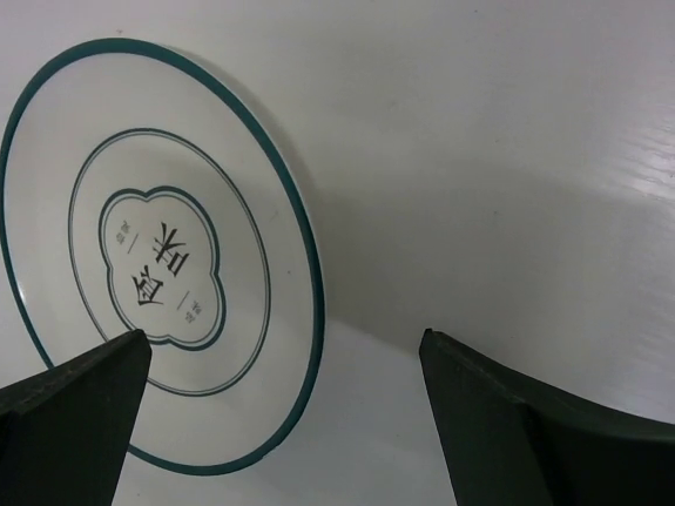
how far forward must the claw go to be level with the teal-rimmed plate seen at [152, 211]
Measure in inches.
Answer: approximately 2.6 inches
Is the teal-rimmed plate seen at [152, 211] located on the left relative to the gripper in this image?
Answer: yes
